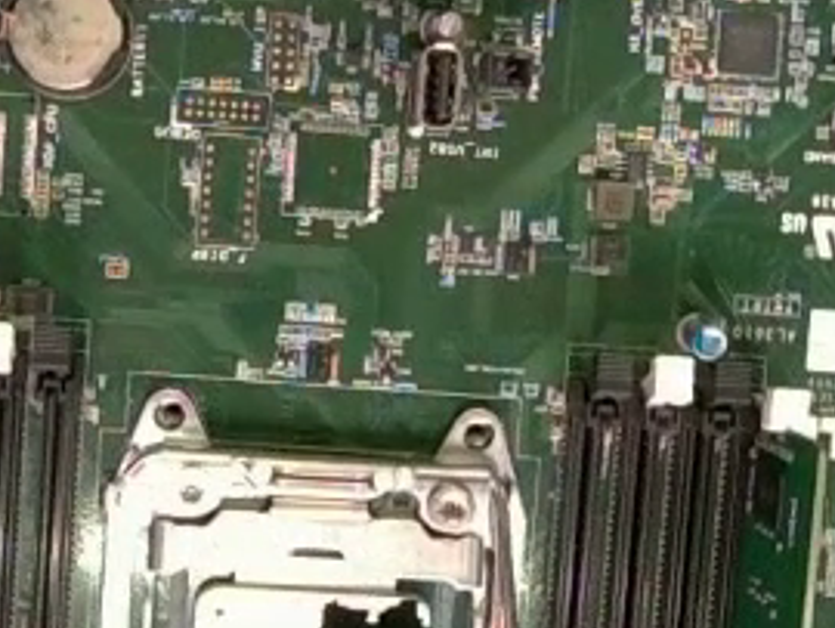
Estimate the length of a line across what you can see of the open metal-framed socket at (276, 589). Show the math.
True span ≈ 7.6 cm
Opposite edges: (102, 582), (519, 601)
Span in the image = sqrt((519 - 102)^2 + (601 - 582)^2) = 417 px
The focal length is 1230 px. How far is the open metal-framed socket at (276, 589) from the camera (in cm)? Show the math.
Depth = focal length * true span / span in the image = 1230 * 7.6 / 417 = 22.4 cm
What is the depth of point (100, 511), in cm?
22.4
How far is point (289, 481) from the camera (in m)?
0.22
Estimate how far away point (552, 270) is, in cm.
22.6
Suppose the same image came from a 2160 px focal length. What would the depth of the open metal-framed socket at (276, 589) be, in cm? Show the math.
Depth = focal length * true span / span in the image = 2160 * 7.6 / 417 = 39.4 cm
